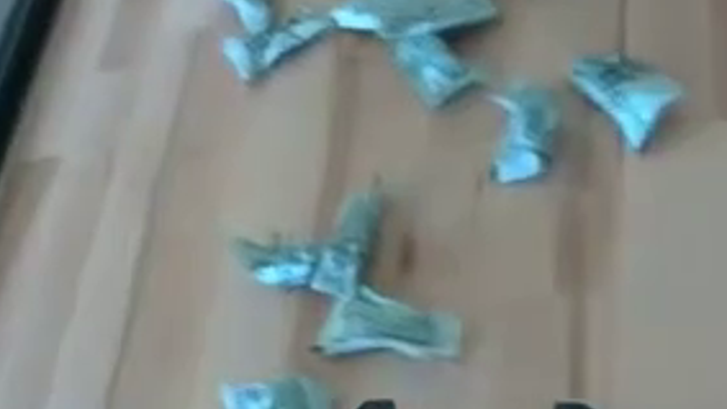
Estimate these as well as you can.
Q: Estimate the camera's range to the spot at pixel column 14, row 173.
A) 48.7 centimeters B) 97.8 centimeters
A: A) 48.7 centimeters
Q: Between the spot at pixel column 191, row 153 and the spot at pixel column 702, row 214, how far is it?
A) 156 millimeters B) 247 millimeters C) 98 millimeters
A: B) 247 millimeters
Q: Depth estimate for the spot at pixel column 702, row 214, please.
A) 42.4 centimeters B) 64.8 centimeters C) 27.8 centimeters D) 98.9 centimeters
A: C) 27.8 centimeters
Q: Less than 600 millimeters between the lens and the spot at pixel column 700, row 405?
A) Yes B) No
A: A) Yes
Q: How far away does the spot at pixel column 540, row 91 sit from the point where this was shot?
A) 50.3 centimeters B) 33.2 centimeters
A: B) 33.2 centimeters
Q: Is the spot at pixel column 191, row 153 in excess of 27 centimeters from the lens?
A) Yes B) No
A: A) Yes
